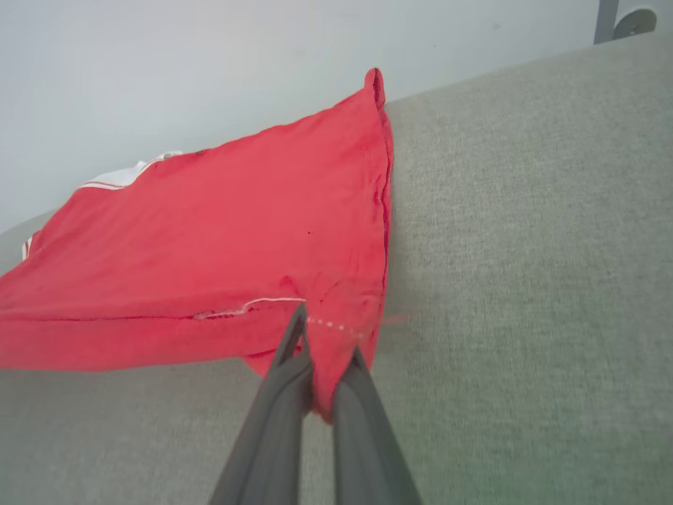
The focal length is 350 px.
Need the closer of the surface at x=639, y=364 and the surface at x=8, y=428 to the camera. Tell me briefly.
The surface at x=639, y=364 sits closer.
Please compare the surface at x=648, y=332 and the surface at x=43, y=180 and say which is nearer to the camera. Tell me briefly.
the surface at x=648, y=332
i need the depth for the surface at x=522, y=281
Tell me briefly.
About 0.170 meters.
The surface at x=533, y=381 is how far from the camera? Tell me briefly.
0.147 meters.
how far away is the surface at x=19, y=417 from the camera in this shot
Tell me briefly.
Looks like 0.238 meters.
